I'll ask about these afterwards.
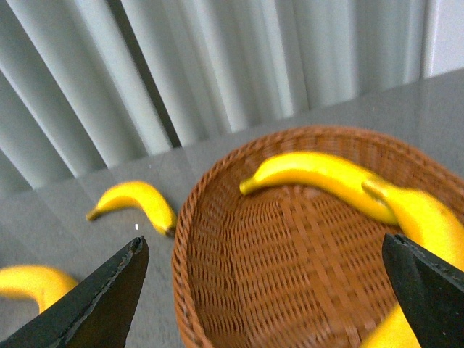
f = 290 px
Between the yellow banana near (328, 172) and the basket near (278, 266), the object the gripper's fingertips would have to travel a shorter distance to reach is the basket.
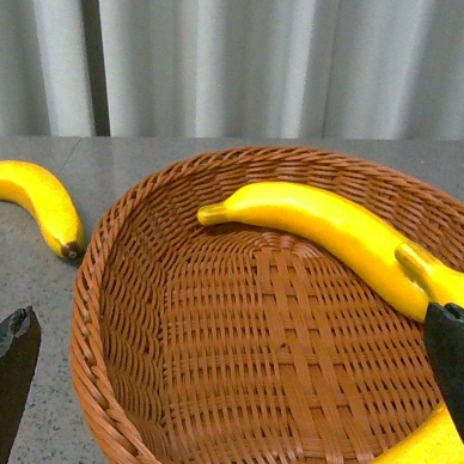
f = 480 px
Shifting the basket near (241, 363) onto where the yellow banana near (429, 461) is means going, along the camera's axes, 0.060 meters right, 0.008 meters down and 0.095 meters back.
